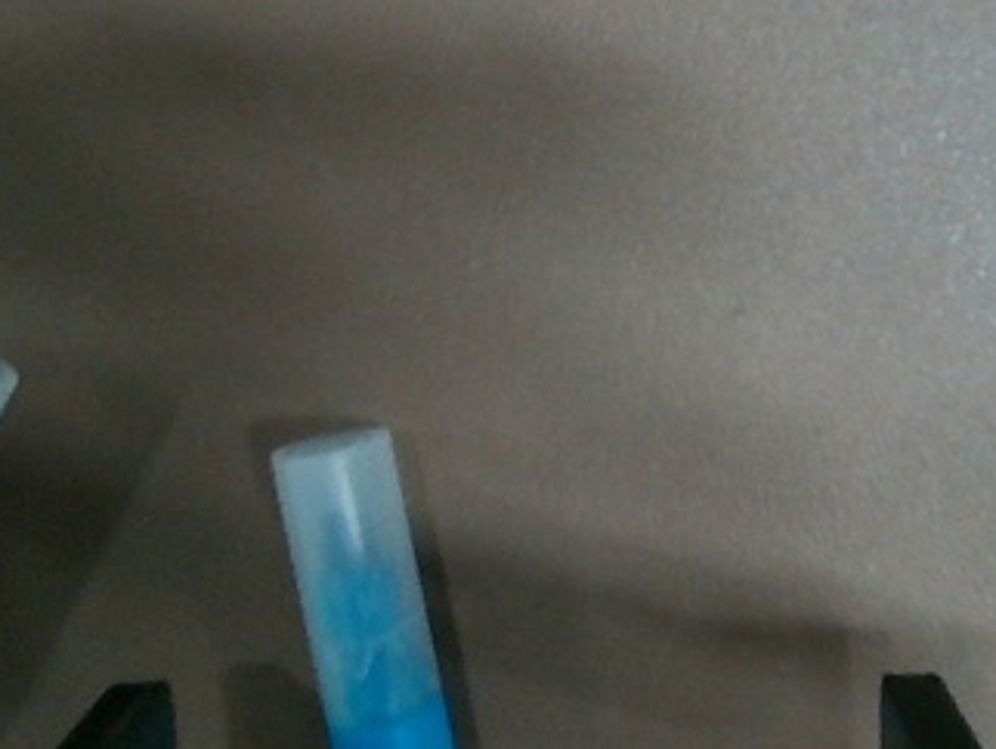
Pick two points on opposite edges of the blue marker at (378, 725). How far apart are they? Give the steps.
Physical span: about 1.4 cm
Opposite edges: (332, 736), (447, 711)
Span in pixels = sqrt((447 - 332)^2 + (736 - 711)^2) = 118 px
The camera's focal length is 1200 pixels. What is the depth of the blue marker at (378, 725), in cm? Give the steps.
Depth = focal length * physical span / span in pixels = 1200 * 1.4 / 118 = 14.2 cm
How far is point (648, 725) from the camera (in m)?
0.157
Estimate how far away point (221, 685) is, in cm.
16.1
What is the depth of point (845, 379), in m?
0.152
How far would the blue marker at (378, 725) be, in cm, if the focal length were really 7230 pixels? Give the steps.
Depth = focal length * physical span / span in pixels = 7230 * 1.4 / 118 = 85.8 cm
